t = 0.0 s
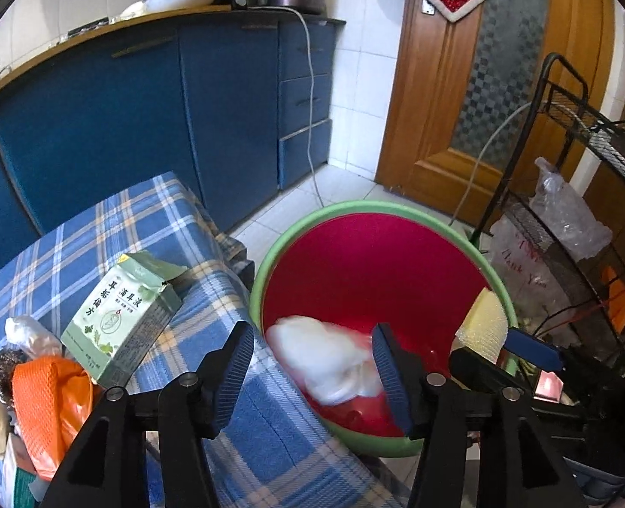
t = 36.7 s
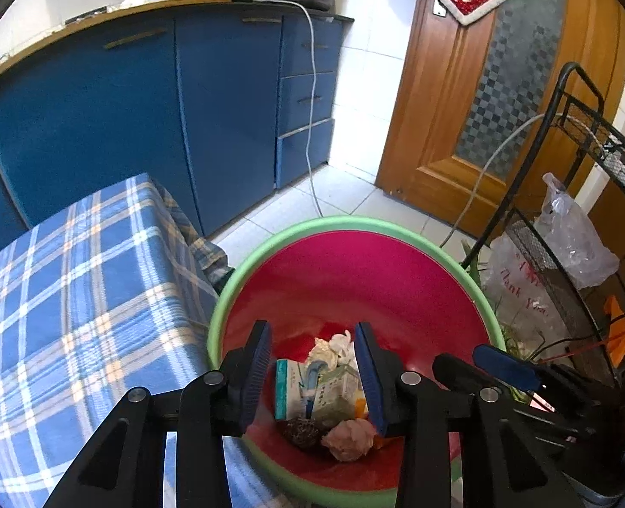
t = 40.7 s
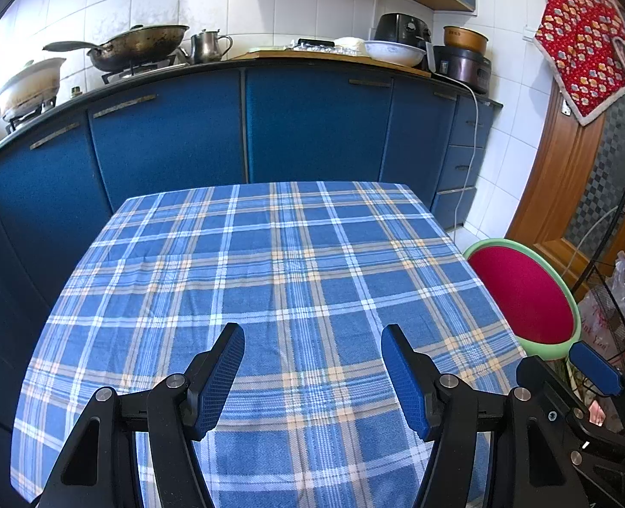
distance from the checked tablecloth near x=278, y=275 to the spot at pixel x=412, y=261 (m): 0.16
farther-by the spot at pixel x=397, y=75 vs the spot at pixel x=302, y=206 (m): 0.25
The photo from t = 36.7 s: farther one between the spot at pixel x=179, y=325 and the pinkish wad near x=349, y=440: pinkish wad near x=349, y=440
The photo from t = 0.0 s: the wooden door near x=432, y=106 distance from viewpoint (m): 0.85
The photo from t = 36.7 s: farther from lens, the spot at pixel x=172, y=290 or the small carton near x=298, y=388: small carton near x=298, y=388
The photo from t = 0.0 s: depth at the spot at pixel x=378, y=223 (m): 0.29
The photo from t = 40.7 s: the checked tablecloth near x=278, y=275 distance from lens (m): 0.29
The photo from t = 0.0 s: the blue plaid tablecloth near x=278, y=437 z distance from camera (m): 0.12
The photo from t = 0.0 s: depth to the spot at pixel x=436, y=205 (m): 1.12
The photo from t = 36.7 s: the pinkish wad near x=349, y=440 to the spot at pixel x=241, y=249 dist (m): 0.76
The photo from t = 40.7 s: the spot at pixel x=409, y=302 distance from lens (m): 0.26
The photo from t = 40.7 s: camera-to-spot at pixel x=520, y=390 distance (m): 0.06
